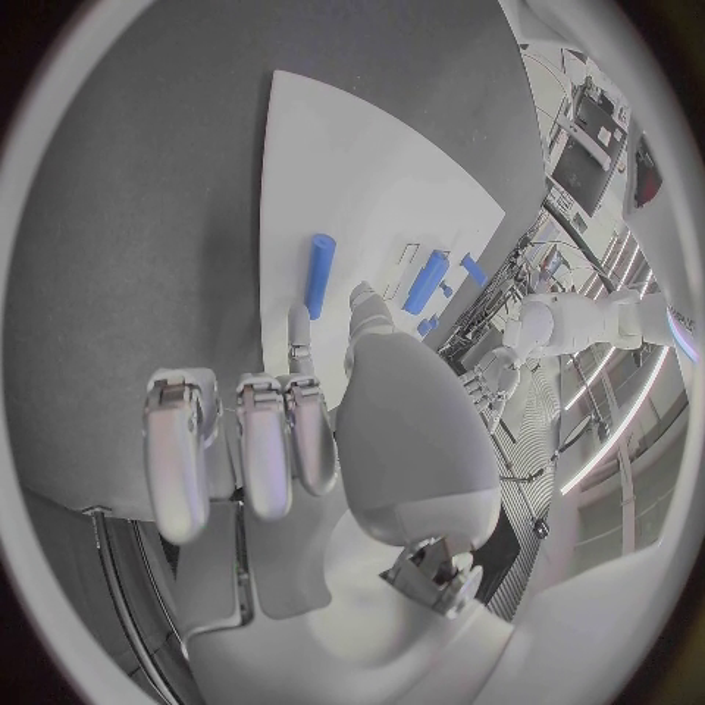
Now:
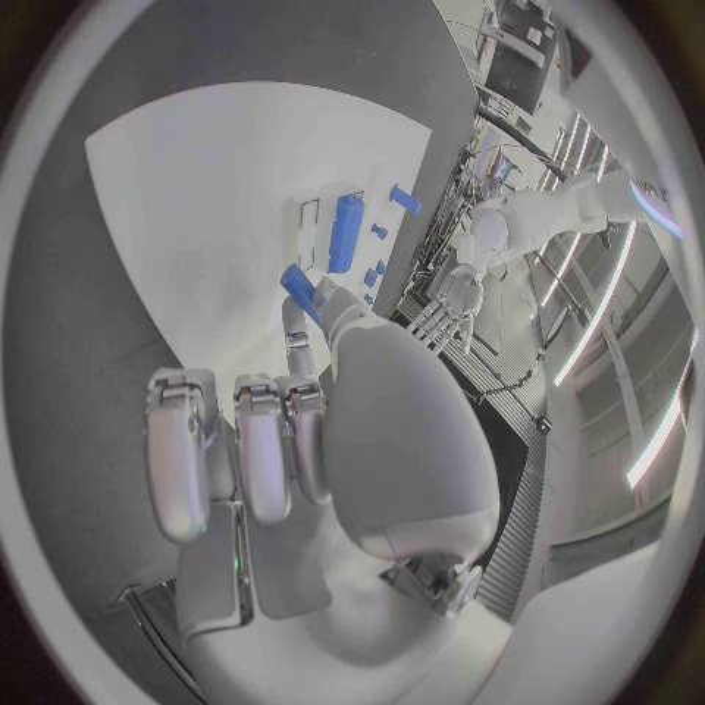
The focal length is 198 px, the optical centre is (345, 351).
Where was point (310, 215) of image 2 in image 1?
[408, 255]
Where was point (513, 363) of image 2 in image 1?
[527, 457]
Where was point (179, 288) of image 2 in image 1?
[294, 262]
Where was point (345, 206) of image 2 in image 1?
[436, 259]
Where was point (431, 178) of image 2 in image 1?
[493, 255]
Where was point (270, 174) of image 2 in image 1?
[393, 207]
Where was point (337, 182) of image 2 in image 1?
[430, 235]
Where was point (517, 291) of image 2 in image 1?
[545, 388]
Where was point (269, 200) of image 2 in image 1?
[384, 228]
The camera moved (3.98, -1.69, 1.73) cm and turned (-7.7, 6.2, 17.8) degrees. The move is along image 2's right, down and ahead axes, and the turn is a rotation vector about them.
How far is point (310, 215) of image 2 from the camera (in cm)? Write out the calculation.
Same point in image 1: (408, 255)
Lens distortion: too large to triangulate
Estimated depth ≈ 14.0 cm
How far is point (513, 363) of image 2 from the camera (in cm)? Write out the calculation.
Same point in image 1: (527, 457)
Lens distortion: too large to triangulate
Estimated depth ≈ 167.7 cm
